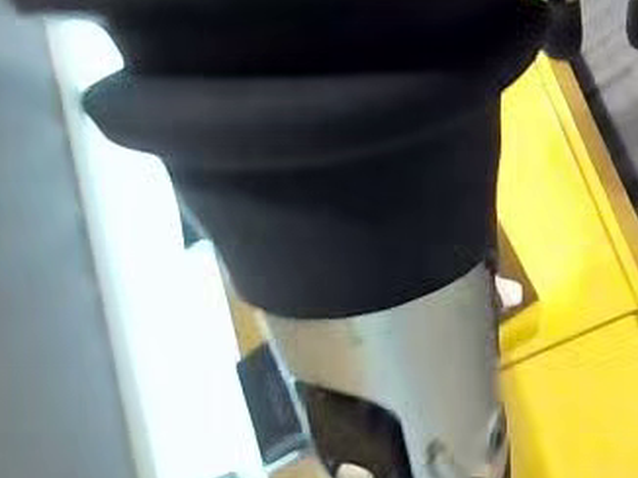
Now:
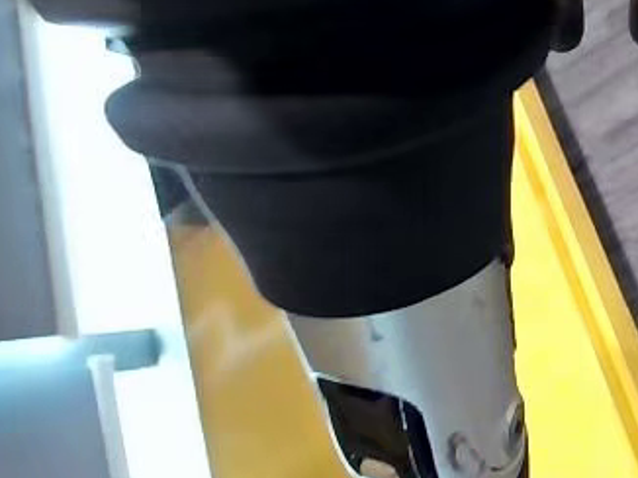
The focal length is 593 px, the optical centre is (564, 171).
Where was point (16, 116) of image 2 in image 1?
[79, 262]
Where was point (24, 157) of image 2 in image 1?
[91, 308]
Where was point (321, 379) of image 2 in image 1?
on the gripper
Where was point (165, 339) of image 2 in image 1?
out of view
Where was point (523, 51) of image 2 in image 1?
on the gripper
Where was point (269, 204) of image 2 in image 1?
on the gripper
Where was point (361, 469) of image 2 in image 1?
on the gripper
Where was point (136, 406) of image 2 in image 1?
out of view
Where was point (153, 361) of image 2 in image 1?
out of view
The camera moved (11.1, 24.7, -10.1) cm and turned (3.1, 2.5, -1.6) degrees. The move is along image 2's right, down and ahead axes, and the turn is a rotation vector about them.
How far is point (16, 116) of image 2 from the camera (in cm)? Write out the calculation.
In image 1: (79, 262)
Lens distortion: small
Corrected for the turn = (79, 262) rotated by (-3.1, -2.5, 1.6) degrees = (26, 285)
Disparity in y = 285 - 116 = 169 px
Pixels from centre = 285 - 171 = 114 px
Depth = (focal length * move down - pixels from centre * move ahead) / disparity = (593 * 24.7 - 114 * (-10.1)) / 169 = (14647.1 - (-1151.4)) / 169 = 15798.5 / 169 = 93.5 cm
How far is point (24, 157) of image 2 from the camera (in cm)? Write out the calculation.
In image 1: (91, 308)
Lens distortion: small
Corrected for the turn = (91, 308) rotated by (-3.1, -2.5, 1.6) degrees = (36, 334)
Disparity in y = 334 - 157 = 177 px
Pixels from centre = 334 - 171 = 163 px
Depth = (focal length * move down - pixels from centre * move ahead) / disparity = (593 * 24.7 - 163 * (-10.1)) / 177 = (14647.1 - (-1646.3)) / 177 = 16293.4 / 177 = 92.1 cm
